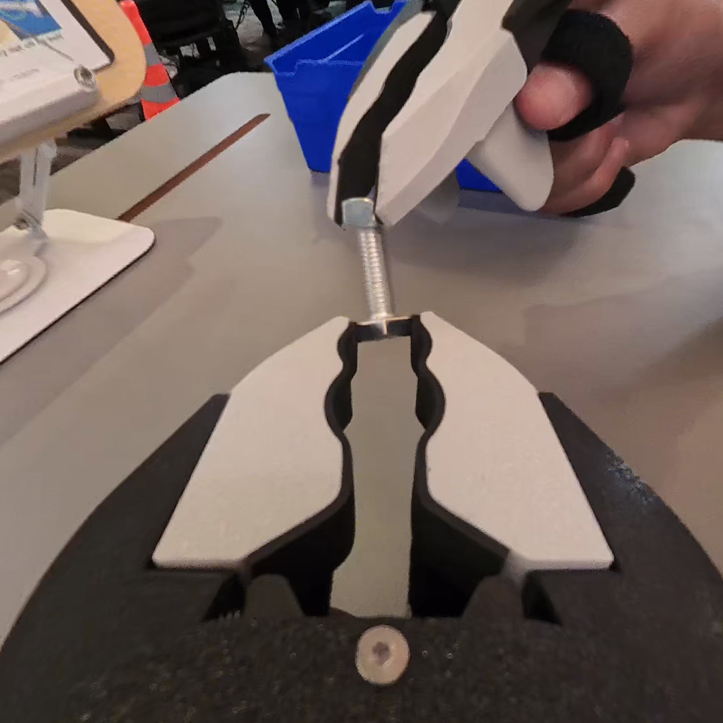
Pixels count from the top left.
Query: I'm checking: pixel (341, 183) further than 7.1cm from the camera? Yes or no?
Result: yes
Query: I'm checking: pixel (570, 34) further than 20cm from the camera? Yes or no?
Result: no
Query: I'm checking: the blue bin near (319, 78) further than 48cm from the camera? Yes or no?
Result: no
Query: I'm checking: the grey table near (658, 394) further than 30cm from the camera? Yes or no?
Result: no
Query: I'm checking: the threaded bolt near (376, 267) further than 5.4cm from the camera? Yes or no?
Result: yes
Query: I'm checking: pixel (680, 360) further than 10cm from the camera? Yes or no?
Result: yes
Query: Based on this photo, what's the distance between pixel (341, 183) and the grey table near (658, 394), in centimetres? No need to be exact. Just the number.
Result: 20
